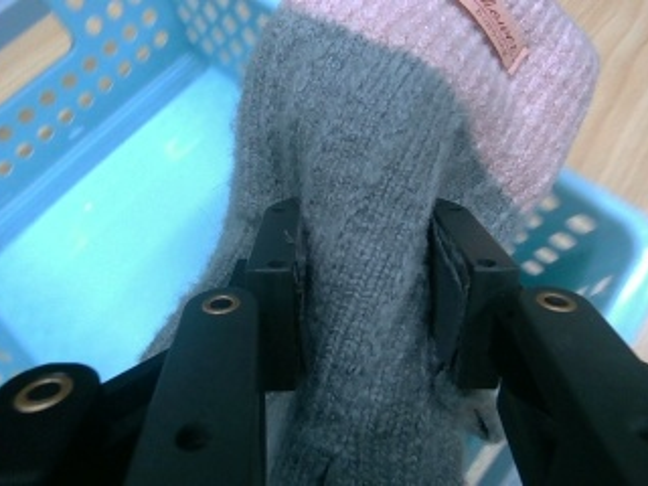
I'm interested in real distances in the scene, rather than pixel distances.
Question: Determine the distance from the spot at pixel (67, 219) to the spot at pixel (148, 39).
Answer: 12.4 centimeters

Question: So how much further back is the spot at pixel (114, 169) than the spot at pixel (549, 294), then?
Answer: 19.8 centimeters

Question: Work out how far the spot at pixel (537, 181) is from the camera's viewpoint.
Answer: 11.3 centimeters

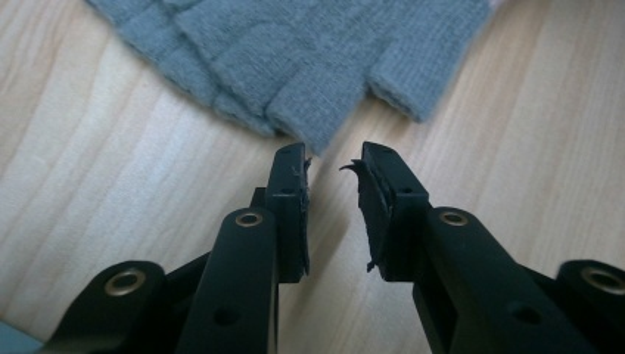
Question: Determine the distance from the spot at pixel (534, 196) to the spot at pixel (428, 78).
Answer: 6.6 centimeters

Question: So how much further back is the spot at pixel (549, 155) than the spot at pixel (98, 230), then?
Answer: 2.9 centimeters

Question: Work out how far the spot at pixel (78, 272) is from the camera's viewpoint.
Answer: 10.4 centimeters

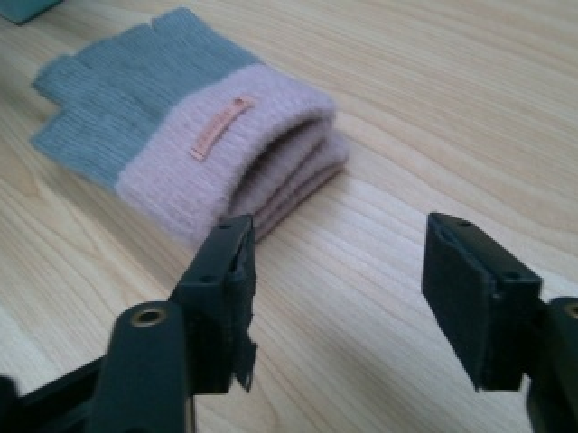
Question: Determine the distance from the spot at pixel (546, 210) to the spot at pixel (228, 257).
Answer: 14.3 centimeters

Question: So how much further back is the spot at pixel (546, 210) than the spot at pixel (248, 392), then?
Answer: 2.4 centimeters

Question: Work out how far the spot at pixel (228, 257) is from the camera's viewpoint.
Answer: 8.0 centimeters

